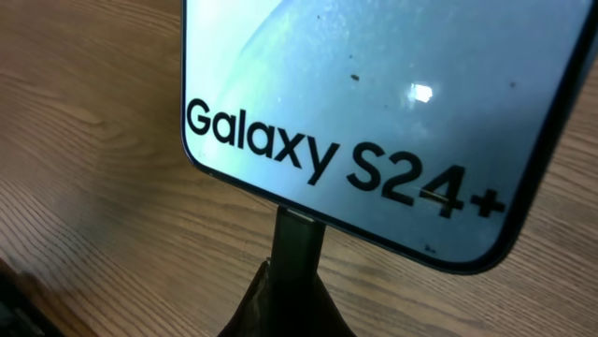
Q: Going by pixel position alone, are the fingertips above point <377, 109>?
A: No.
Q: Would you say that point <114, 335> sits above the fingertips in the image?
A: No.
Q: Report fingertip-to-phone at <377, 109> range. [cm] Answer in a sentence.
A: The fingertips are 6.3 cm from the phone at <377, 109>.
